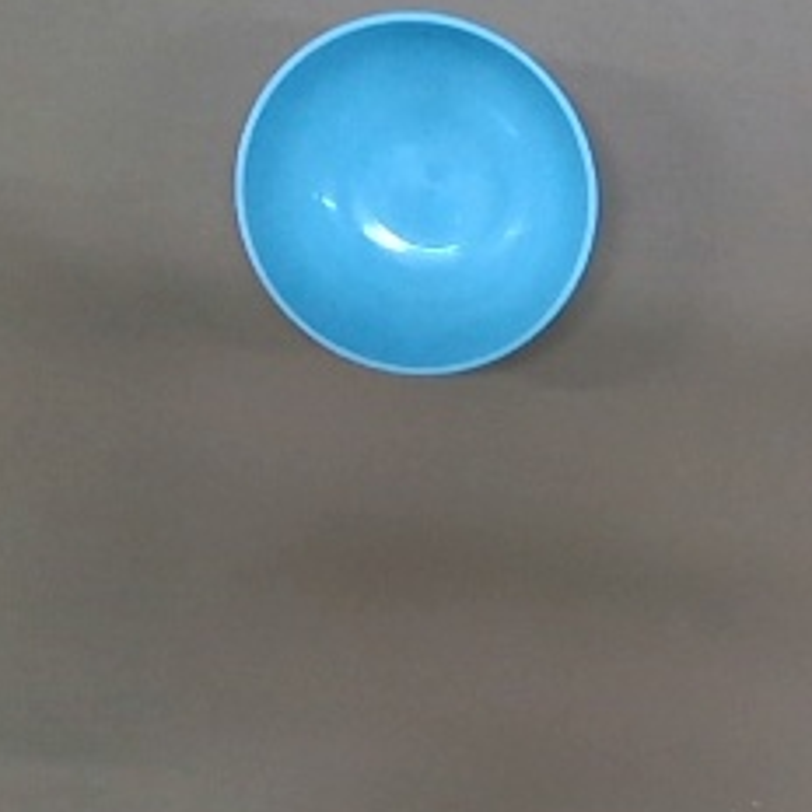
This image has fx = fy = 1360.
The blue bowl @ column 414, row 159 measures 14cm across.
